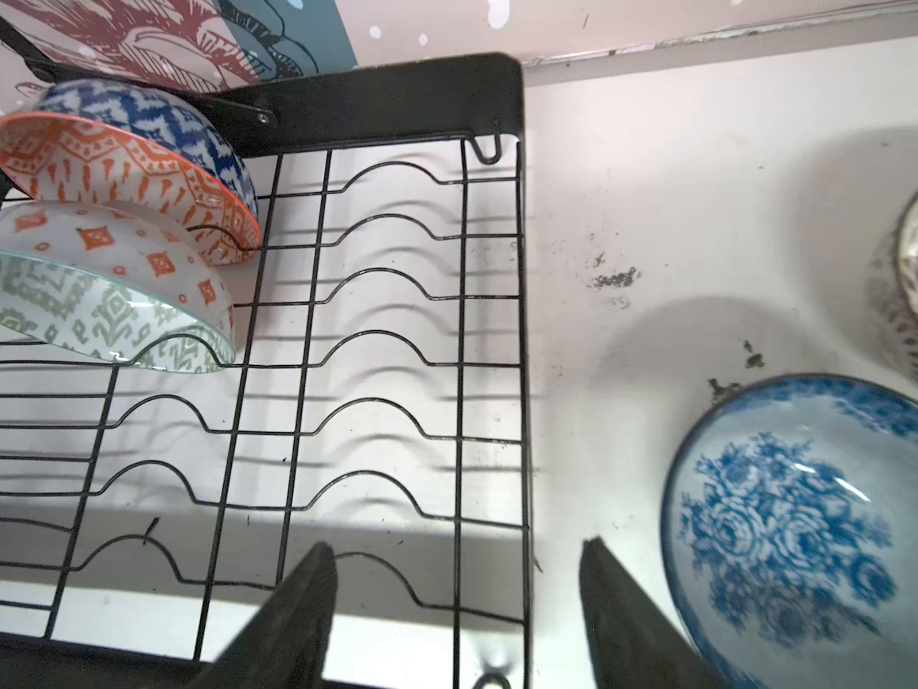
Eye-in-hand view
Operator: So, is the bowl at column 837, row 518 currently right of my fingers?
Robot: yep
Operator: Compared with the gripper, is the dish rack at column 122, row 498 farther left?
Robot: yep
Operator: So if the arm pushes the gripper 2 inches forward, do the fingertips end up past the dish rack at column 122, row 498 or not?
Robot: nope
